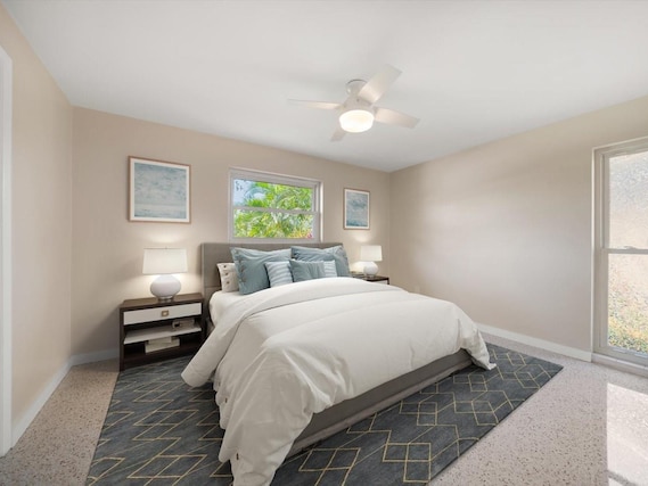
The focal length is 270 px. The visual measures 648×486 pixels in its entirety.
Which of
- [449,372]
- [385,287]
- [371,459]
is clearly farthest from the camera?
[385,287]

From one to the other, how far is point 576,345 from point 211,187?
4367 millimetres

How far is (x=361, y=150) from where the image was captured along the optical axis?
3.79 meters

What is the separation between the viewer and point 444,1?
56.4 inches

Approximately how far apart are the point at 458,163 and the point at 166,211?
3.85m

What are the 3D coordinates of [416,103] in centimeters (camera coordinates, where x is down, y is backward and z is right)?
(-130, -247, 86)

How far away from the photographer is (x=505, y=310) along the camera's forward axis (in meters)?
3.33

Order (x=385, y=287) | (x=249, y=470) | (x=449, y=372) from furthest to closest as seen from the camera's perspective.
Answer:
(x=385, y=287)
(x=449, y=372)
(x=249, y=470)

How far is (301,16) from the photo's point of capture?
5.04 ft

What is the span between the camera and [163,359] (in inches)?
104

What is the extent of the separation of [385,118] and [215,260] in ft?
7.80

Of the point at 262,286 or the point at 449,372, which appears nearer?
the point at 449,372

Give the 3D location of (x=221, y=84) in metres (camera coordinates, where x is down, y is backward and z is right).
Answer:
(-1.30, -2.20, -0.85)

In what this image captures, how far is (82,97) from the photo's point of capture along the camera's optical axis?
2.40 meters

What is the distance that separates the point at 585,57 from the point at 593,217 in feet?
5.31

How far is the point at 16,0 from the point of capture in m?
1.44

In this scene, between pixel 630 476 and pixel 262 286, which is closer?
pixel 630 476

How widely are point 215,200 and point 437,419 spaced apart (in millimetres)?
3066

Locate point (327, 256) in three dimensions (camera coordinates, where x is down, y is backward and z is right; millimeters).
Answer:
(176, -3428, 43)

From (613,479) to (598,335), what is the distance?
1912 mm

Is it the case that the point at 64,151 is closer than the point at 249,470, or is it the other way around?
the point at 249,470

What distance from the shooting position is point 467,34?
1.65 meters

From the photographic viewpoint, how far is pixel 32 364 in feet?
5.96
